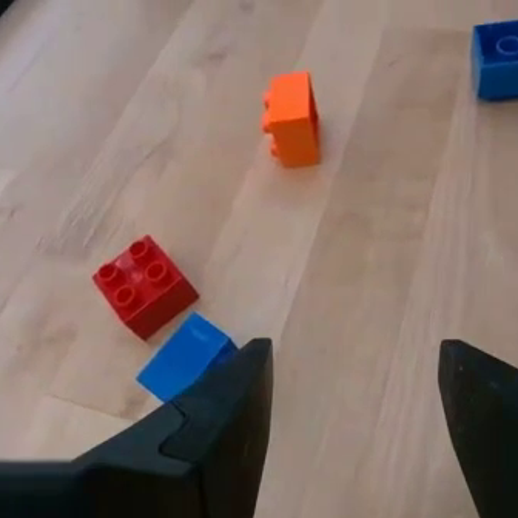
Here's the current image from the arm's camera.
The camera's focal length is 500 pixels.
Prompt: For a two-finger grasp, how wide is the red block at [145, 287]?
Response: Roughly 3.0 cm.

